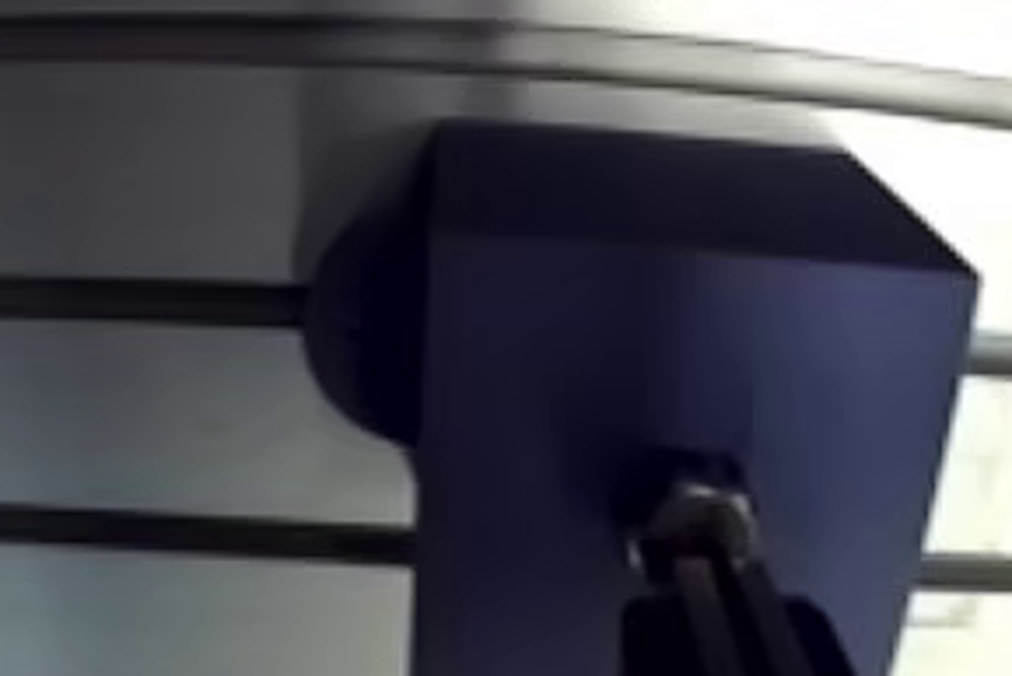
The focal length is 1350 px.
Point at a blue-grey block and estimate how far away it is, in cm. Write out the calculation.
Pixel: (695, 302)
Edge pixels: (420, 416), (949, 420)
Apparent span = √((949 − 420)² + (420 − 416)²) = 529 px
Actual span ≈ 7.3 cm
Depth = focal length × actual span ÷ apparent span = 1350 × 7.3 ÷ 529 = 18.6 cm
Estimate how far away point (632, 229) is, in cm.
17.3
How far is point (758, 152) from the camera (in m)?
0.221
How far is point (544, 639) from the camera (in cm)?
19.3
